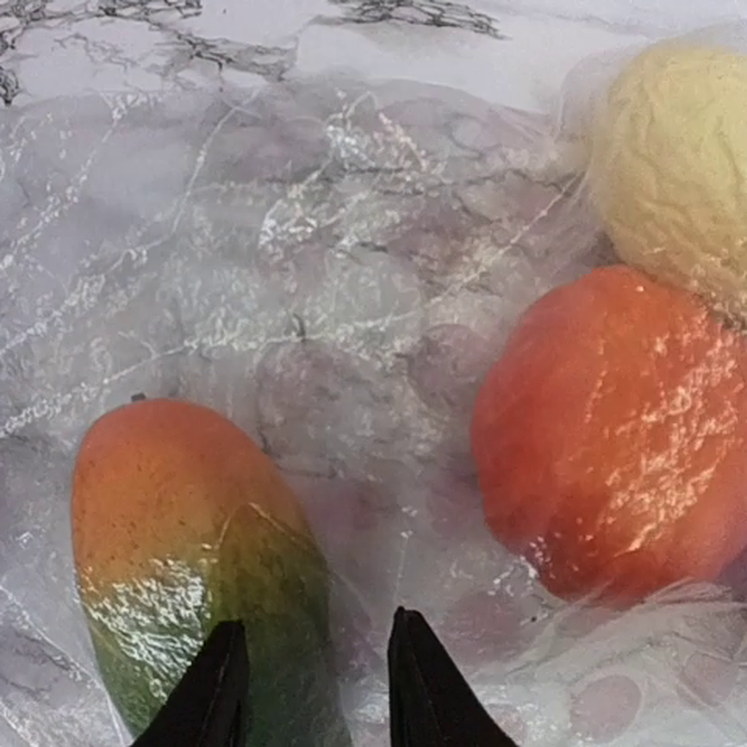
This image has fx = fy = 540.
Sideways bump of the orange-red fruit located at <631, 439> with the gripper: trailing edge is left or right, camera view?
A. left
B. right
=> A
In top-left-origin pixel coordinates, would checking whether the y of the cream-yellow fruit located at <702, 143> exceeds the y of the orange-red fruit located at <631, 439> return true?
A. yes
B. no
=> B
